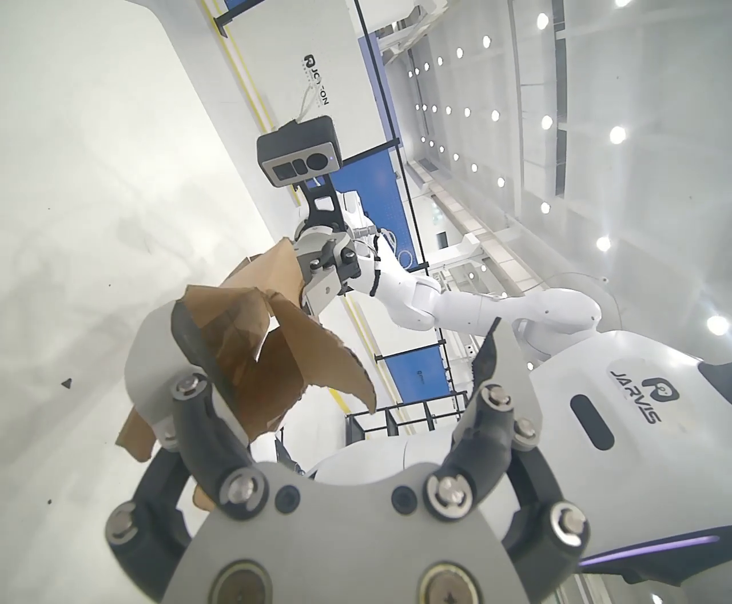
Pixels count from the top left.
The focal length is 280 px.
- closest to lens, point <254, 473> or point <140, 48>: point <254, 473>
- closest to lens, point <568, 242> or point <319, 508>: point <319, 508>
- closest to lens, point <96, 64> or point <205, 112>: point <96, 64>
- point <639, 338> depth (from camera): 35.7 centimetres
